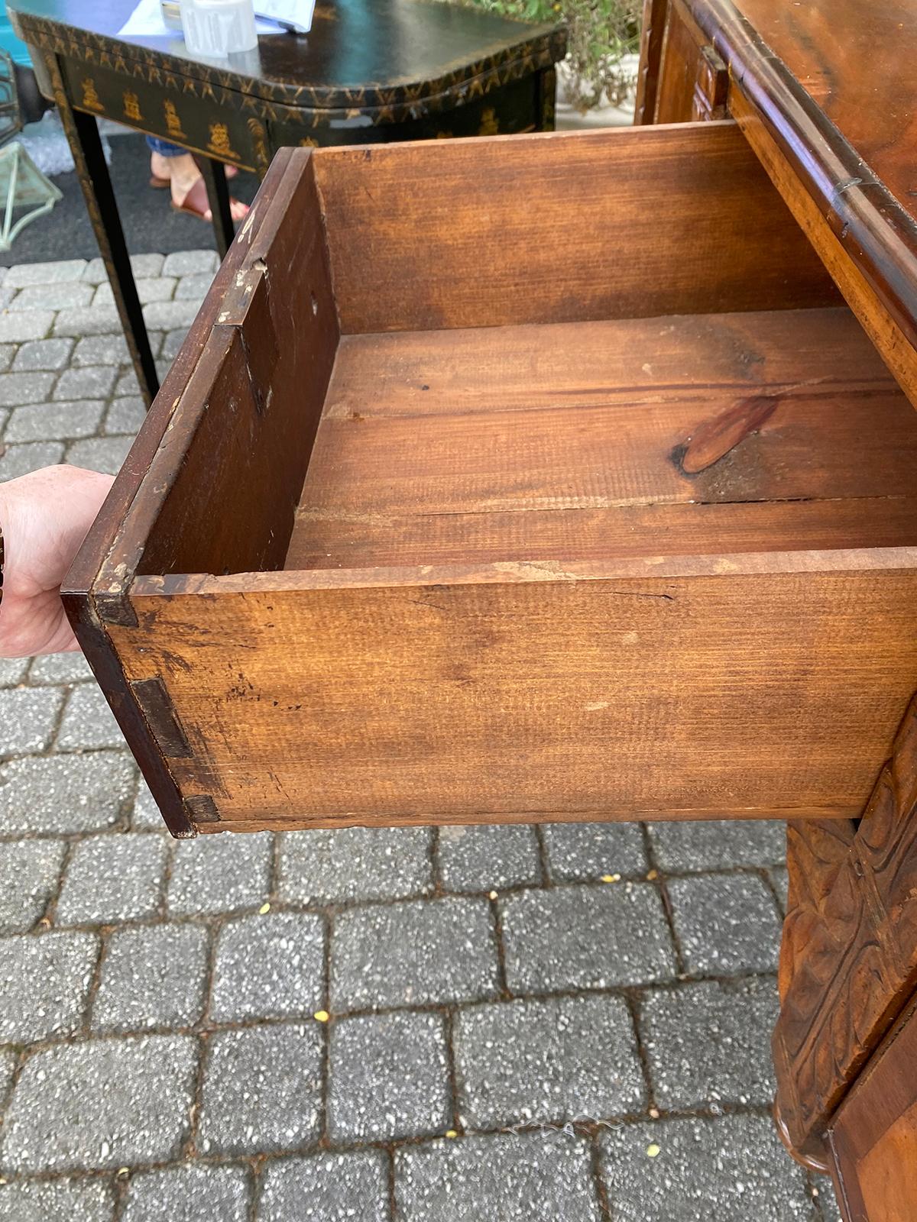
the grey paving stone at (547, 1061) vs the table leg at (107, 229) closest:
The grey paving stone
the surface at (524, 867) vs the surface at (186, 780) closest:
The surface at (186, 780)
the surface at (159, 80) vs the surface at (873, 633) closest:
The surface at (873, 633)
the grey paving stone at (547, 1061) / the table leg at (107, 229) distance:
1.30m
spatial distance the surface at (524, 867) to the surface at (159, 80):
1.05m
